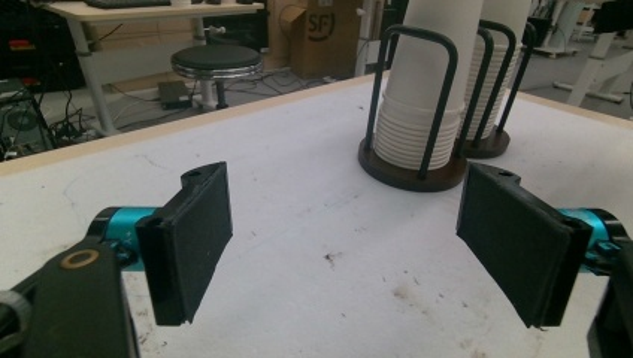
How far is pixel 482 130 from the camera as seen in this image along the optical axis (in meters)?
0.336

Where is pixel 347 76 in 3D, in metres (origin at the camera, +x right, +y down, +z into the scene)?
(0.255, -0.856, 2.713)

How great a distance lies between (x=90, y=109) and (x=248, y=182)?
2.024 metres

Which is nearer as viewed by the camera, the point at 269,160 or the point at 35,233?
the point at 35,233

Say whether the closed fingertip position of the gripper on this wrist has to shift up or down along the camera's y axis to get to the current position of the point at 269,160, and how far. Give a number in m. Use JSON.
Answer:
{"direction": "up", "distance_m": 0.026}

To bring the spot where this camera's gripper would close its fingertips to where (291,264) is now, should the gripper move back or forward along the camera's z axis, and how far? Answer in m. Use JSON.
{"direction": "forward", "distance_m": 0.100}

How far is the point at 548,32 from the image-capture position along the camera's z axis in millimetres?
3656

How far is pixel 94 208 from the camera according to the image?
250 millimetres

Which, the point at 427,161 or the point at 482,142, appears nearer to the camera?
the point at 427,161

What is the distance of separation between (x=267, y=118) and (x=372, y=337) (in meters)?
0.302

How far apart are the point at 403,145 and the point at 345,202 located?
2.97 inches

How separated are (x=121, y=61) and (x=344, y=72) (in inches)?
67.43

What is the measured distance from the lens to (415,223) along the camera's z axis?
256 mm

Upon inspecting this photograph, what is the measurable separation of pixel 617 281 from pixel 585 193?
315mm

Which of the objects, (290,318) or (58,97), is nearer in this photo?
(290,318)

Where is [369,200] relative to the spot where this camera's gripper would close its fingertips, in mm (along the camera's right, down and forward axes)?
(35, 11, 162)

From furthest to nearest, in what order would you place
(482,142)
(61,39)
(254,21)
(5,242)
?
1. (254,21)
2. (61,39)
3. (482,142)
4. (5,242)

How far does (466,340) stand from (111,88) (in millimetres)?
2472

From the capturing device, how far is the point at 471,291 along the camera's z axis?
0.665 ft

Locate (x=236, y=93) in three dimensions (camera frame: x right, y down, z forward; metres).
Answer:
(-0.565, -0.606, 2.287)

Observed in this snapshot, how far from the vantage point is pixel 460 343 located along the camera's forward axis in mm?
173

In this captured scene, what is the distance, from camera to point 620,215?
0.278 m

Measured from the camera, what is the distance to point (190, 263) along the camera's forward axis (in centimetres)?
7.4

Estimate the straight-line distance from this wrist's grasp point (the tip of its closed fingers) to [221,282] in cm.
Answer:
12.2

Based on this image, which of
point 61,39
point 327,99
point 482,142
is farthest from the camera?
point 61,39

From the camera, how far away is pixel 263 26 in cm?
260.0

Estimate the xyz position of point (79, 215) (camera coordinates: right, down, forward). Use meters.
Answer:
(-0.178, 0.028, 0.241)
